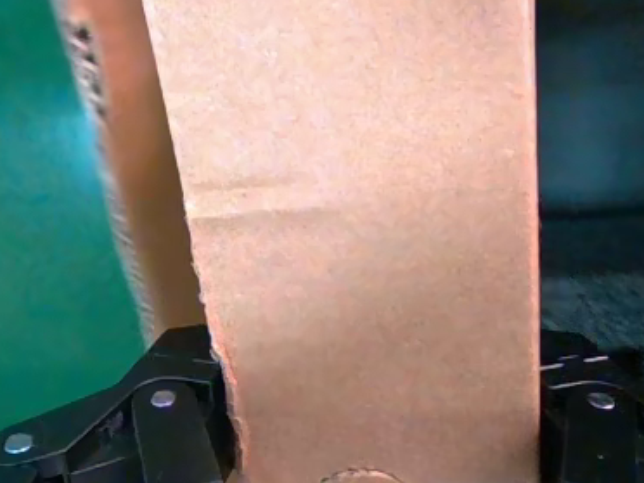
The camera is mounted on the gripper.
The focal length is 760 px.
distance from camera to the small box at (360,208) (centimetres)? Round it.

12 cm.

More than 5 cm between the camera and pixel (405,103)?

Yep.

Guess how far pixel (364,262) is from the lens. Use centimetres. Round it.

Depth: 12 cm.

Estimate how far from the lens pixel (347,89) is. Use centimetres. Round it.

It's 11 cm away.

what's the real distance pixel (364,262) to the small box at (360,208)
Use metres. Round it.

Estimated: 0.01 m.

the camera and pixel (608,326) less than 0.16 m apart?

Nope.

